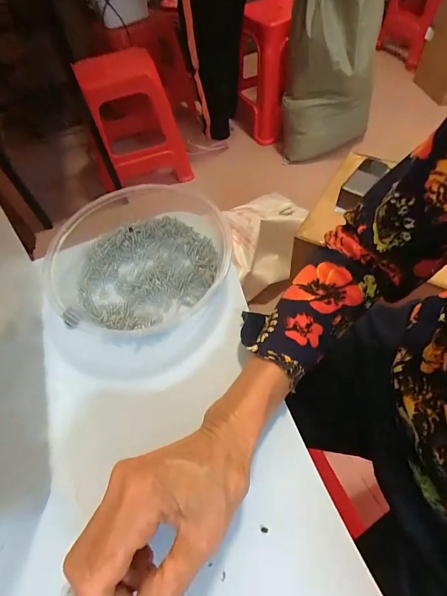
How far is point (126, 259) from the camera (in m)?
0.364
